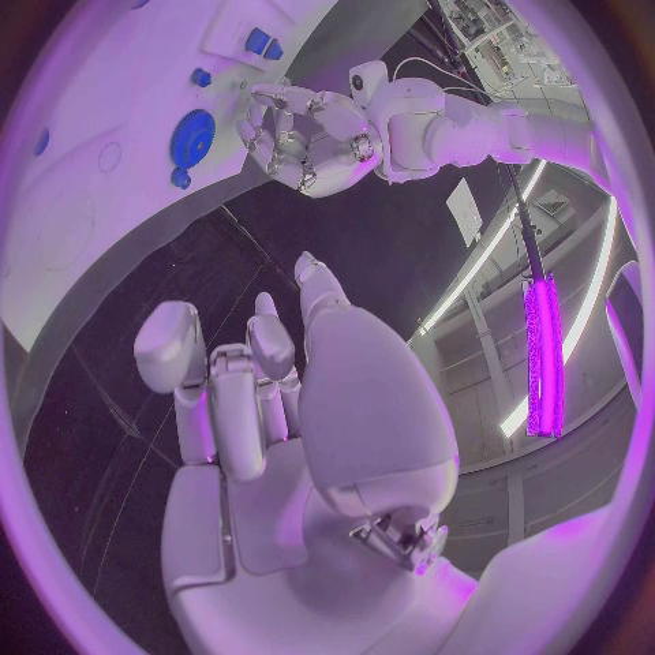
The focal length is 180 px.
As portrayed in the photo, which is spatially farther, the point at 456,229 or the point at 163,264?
the point at 456,229

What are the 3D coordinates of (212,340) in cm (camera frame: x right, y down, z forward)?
(-43.3, 4.5, 65.1)

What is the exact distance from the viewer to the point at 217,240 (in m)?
0.718

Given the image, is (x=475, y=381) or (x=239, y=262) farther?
(x=475, y=381)

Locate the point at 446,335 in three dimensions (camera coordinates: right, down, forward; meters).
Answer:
(2.089, 0.115, 2.626)

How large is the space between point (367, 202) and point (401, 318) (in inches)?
22.01

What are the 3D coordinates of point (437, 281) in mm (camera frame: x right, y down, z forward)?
(690, -213, 949)

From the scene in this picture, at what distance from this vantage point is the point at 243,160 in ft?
0.895

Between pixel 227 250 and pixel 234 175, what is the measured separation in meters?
0.540

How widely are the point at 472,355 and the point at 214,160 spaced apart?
3.222 meters

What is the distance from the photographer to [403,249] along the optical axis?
88.7 cm

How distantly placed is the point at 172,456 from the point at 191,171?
70.0cm

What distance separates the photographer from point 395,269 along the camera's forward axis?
0.924m

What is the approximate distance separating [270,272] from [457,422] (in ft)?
10.058

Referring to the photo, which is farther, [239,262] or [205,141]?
[239,262]

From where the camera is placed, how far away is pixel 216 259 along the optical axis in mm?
705

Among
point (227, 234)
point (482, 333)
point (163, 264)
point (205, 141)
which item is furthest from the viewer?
point (482, 333)

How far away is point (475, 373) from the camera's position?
2.156 meters

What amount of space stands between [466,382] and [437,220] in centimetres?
247.4

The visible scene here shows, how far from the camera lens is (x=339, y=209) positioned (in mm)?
820

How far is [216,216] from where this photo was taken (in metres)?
0.722

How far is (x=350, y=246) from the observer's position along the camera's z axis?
0.882 metres

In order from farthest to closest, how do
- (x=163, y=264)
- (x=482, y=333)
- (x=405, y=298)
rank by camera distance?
1. (x=482, y=333)
2. (x=405, y=298)
3. (x=163, y=264)
